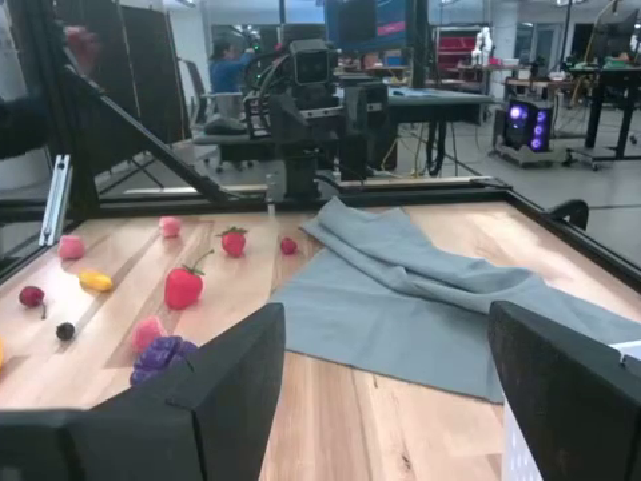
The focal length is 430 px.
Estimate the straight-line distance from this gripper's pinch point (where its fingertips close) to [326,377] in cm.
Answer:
26.2

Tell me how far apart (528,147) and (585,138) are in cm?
67.3

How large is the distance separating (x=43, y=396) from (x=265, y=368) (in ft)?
1.134

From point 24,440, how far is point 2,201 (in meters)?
0.929

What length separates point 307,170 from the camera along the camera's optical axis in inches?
28.87

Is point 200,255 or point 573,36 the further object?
point 573,36

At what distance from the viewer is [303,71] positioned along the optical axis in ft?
1.815

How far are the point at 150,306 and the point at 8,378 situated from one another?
13.4cm

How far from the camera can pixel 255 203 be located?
75.3 cm

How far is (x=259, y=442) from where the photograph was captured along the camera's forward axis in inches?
3.37

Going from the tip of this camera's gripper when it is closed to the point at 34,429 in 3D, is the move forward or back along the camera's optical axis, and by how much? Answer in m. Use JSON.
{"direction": "back", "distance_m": 0.072}

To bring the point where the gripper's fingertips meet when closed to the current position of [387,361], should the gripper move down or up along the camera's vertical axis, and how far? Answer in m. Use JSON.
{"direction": "down", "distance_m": 0.083}

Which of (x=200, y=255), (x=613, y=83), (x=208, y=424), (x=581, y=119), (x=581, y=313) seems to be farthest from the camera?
(x=581, y=119)

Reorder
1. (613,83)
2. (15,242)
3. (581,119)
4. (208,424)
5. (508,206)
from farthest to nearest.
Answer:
(581,119)
(613,83)
(508,206)
(15,242)
(208,424)

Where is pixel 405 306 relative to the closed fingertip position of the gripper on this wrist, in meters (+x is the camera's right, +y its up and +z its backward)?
(0.070, -0.049, -0.329)

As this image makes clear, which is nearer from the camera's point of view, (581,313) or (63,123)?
(581,313)

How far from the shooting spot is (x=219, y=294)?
49.0 cm

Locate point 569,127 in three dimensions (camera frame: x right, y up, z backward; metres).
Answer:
(3.030, 1.372, -5.065)

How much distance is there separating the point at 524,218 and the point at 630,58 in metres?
5.025

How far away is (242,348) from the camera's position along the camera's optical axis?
0.259ft

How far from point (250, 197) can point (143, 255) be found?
0.729 feet

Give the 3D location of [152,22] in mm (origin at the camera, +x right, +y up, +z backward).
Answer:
(-1440, 1882, -3808)

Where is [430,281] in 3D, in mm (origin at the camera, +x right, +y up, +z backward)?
(123, -46, -476)

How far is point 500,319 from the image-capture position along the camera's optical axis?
9.8cm

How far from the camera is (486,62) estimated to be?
15.691 feet

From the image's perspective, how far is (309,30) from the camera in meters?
0.583

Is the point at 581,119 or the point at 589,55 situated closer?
the point at 589,55
